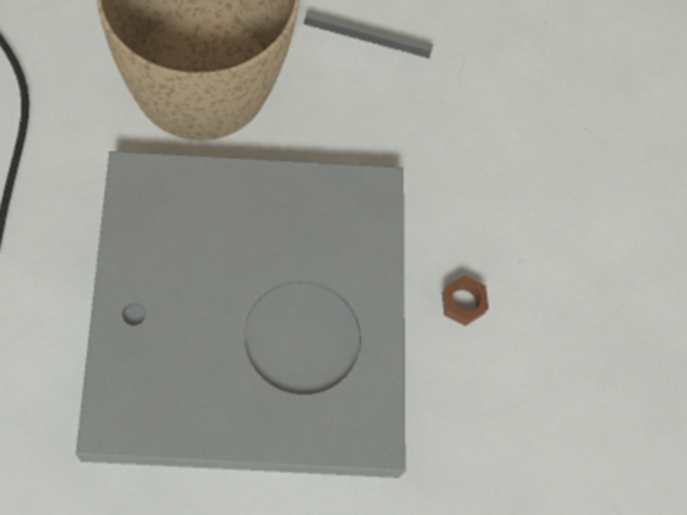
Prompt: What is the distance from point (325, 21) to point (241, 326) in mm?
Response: 143

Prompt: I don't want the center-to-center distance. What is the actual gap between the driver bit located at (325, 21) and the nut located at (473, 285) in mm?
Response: 99

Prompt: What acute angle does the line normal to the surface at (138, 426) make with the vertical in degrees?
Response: 0

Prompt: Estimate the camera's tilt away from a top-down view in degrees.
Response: 20

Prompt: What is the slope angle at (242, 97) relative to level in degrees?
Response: 84

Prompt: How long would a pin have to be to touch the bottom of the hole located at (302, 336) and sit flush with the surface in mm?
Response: 4

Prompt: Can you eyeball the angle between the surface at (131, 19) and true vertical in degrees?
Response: 9

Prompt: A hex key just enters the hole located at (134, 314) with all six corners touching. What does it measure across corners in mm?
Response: 9

